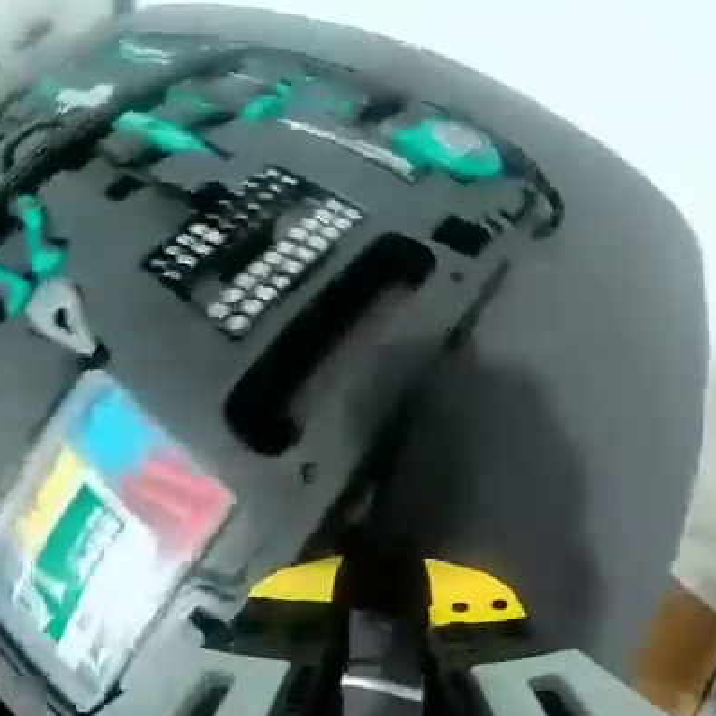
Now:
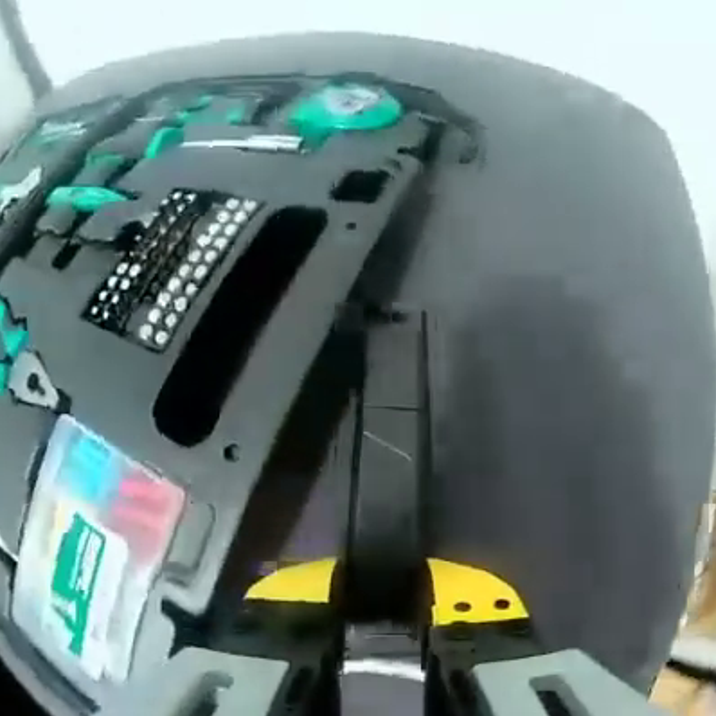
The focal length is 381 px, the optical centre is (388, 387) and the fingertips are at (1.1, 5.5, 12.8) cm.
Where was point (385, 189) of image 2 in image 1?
[487, 249]
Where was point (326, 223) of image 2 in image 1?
[434, 266]
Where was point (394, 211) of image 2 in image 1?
[492, 274]
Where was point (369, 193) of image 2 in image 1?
[469, 246]
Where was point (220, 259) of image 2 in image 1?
[319, 262]
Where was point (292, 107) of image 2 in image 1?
[397, 123]
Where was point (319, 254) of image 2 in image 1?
[425, 295]
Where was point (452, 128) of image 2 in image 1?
[540, 200]
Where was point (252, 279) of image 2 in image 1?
[345, 295]
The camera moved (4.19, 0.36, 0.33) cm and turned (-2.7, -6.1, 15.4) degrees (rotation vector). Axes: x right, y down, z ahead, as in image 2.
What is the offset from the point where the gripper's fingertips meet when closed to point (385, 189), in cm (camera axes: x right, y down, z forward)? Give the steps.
In image 1: (487, 249)
Lens distortion: large, but it mostly cancels out here
Without the rotation = (487, 249) rotated by (2.7, 6.1, -15.4) degrees = (488, 196)
Parallax in x = 488 - 385 = 103 px
Pixels from centre = 488 - 388 = 100 px
Depth = (focal length * move right - pixels from centre * move ahead) / parallax = (381 * 4.19 - 100 * 0.33) / 103 = (1596.39 - 33) / 103 = 1563.39 / 103 = 15.2 cm
Right of the camera: about -0.1 cm
Down from the camera: about -8.7 cm
From the fingertips = (right, down, depth) - fingertips = (-0.1, -8.7, 15.2) - (1.1, 5.5, 12.8) = (-1.2, -14.2, 2.4) cm
Between the fingers? no
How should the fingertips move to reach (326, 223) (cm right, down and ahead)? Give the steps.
In image 1: (434, 266)
Lens distortion: small
Without the rotation = (434, 266) rotated by (2.7, 6.1, -15.4) degrees = (439, 231)
Parallax in x = 439 - 326 = 113 px
Pixels from centre = 439 - 388 = 51 px
Depth = (focal length * move right - pixels from centre * move ahead) / parallax = (381 * 4.19 - 51 * 0.33) / 113 = (1596.39 - 16.83) / 113 = 1579.56 / 113 = 14.0 cm
Right of the camera: about -2.4 cm
Down from the camera: about -6.5 cm
From the fingertips = (right, down, depth) - fingertips = (-2.4, -6.5, 14.0) - (1.1, 5.5, 12.8) = (-3.5, -12.0, 1.2) cm
Between the fingers? no
